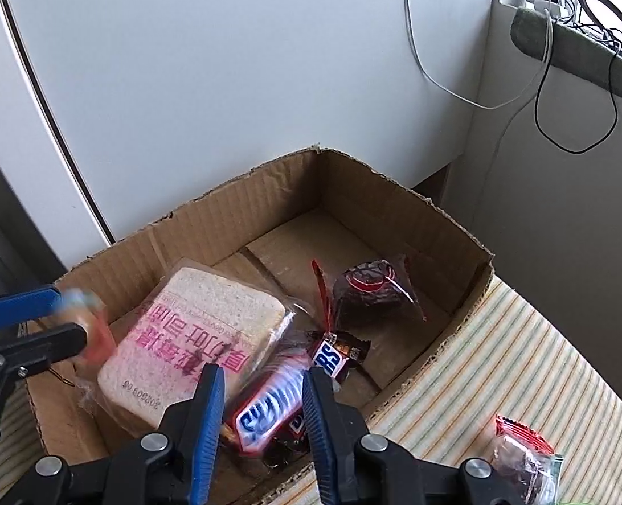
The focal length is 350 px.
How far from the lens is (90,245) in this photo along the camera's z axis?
21.5 centimetres

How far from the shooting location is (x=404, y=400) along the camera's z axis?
0.198 metres

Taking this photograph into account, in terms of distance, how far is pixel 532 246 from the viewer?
58.4cm

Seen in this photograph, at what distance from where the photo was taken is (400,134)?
435 millimetres

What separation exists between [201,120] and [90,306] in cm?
15.3

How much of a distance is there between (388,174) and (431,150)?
0.114m

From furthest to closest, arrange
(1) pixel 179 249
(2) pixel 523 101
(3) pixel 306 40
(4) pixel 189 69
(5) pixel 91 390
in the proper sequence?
(2) pixel 523 101
(3) pixel 306 40
(1) pixel 179 249
(4) pixel 189 69
(5) pixel 91 390

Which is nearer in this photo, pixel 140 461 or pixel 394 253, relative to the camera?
pixel 140 461

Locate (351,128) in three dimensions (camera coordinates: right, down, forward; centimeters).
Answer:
(4.6, -13.4, 36.2)

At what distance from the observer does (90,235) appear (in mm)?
211

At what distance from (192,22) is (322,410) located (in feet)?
0.757

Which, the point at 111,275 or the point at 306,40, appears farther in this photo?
the point at 306,40

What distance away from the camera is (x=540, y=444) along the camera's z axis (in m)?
0.158

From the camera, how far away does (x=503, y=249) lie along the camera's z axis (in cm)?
64.8

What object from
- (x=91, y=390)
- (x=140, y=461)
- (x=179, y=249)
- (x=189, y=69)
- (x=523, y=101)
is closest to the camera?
(x=140, y=461)

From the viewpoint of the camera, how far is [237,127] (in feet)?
0.860

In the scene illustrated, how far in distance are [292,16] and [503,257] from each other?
62.2cm

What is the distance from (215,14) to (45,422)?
0.876ft

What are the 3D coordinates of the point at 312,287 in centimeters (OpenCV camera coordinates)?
(0.2, 2.5, 24.9)

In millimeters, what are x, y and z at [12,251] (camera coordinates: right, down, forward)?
(-316, -10, 275)

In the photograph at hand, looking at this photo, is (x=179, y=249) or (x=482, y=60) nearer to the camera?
(x=179, y=249)

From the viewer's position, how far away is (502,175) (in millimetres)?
578

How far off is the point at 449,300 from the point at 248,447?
168mm
